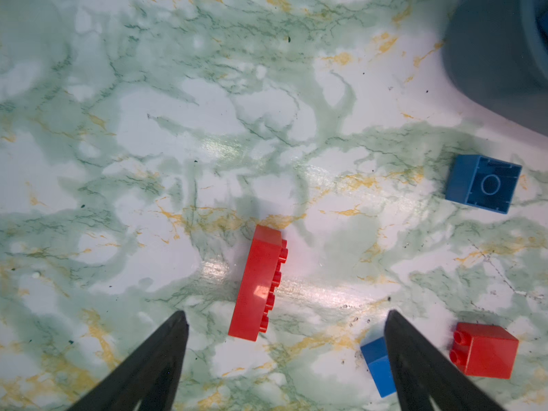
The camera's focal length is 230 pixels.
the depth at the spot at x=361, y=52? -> About 0.153 m.
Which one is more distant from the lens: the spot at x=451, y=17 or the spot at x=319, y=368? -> The spot at x=319, y=368.
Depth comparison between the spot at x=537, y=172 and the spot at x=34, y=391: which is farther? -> The spot at x=34, y=391.
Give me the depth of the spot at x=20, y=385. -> About 0.202 m.
